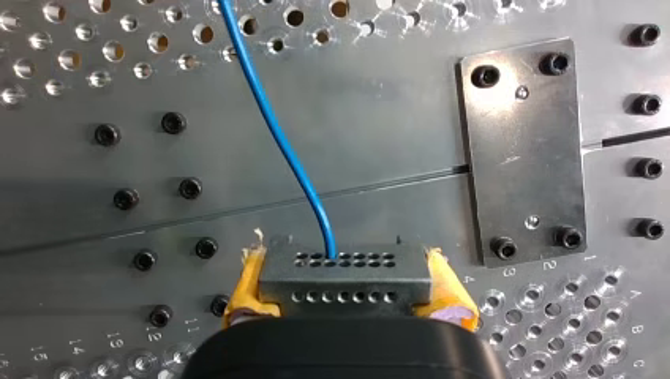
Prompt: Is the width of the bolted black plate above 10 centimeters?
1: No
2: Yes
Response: 1: No

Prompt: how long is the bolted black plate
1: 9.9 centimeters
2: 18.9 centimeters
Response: 1: 9.9 centimeters

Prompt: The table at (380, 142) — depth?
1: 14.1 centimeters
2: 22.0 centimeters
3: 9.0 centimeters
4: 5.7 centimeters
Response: 2: 22.0 centimeters

